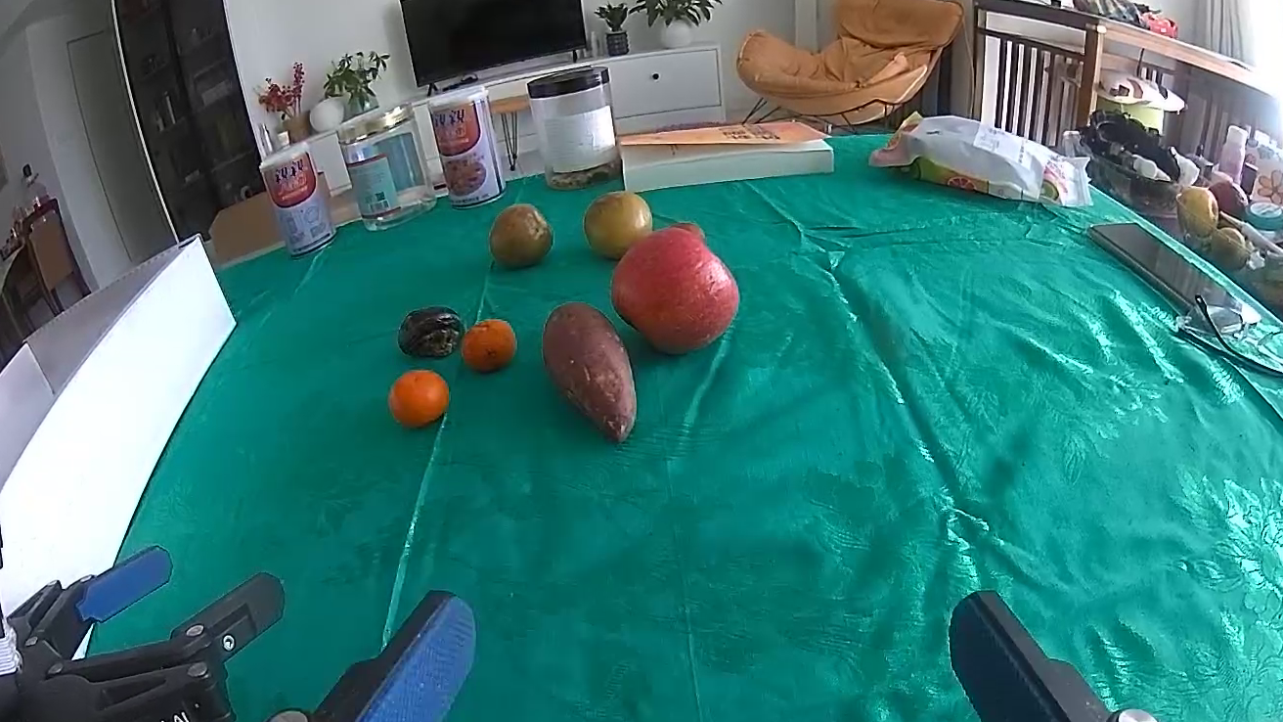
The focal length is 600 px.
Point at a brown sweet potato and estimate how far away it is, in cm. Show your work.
Position in the image: (590, 369)
Edge pixels: (558, 391), (628, 353)
Size in the image = sqrt((628 - 558)^2 + (391 - 353)^2) = 80 px
Actual size: about 3.8 cm
Distance from the camera = focal length * actual size / size in the image = 600 * 3.8 / 80 = 28.5 cm
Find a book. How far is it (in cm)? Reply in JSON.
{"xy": [729, 152], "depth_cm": 53.3}
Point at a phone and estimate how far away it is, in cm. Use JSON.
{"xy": [1155, 254], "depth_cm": 38.9}
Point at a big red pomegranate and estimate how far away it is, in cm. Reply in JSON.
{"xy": [676, 289], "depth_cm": 29.4}
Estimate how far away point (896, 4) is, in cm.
187.4
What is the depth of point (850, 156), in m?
0.59
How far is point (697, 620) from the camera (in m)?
0.21
